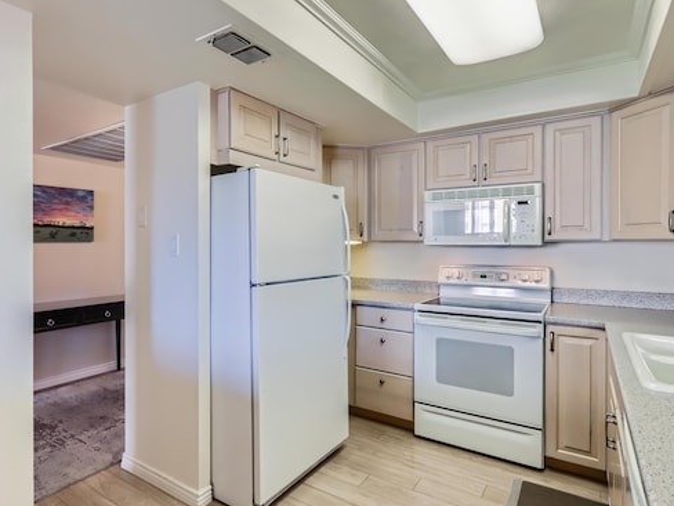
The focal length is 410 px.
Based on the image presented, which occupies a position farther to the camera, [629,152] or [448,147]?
[448,147]

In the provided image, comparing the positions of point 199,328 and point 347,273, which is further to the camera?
point 347,273

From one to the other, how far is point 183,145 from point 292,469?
185 centimetres

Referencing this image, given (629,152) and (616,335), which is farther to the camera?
(629,152)

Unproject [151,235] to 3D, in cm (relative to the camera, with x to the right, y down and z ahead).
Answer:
(-108, -10, 233)

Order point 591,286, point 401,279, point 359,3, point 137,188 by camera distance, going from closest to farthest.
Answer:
point 359,3 < point 137,188 < point 591,286 < point 401,279

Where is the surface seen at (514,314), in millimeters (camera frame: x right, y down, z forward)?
(1081, 379, 2595)

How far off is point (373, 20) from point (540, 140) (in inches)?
60.6

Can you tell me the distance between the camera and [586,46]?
2.35 metres

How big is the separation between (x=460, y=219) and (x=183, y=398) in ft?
7.38

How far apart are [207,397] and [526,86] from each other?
2751 millimetres

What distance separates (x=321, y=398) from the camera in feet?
8.17

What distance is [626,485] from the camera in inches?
45.9

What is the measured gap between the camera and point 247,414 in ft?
6.73

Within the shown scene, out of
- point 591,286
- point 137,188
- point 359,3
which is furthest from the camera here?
point 591,286

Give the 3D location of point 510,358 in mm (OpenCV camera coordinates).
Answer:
(1072, 661, 2629)

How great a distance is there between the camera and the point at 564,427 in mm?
2506

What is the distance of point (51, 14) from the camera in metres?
1.47

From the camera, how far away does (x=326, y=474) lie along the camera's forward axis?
245 cm

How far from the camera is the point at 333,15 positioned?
6.31 ft

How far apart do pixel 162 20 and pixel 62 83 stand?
36.6 inches

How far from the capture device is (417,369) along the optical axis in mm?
2948

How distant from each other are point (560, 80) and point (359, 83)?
1.33 m
